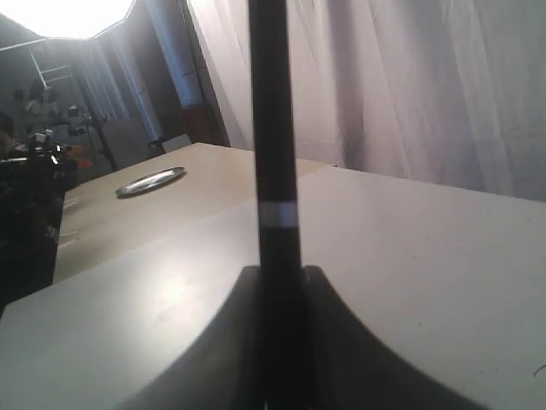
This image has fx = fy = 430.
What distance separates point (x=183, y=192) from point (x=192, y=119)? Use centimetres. 149.2
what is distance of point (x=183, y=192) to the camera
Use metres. 1.265
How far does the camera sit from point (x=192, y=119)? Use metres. 2.652
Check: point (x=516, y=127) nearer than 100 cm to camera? Yes
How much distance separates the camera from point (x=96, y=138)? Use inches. 106.6
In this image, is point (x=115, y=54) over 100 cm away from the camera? Yes
